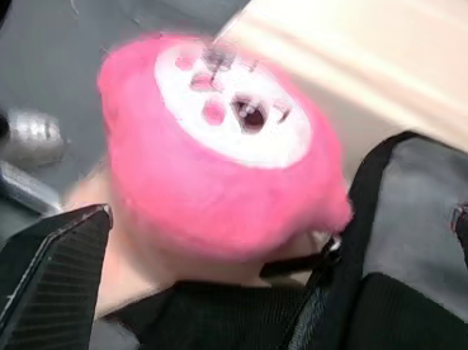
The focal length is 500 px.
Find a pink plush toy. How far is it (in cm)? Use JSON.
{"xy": [225, 159], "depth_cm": 18.2}
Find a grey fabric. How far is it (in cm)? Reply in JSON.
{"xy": [431, 178], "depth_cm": 24.3}
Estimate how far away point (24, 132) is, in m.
0.970
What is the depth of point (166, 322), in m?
0.191
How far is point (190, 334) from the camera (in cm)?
19.0
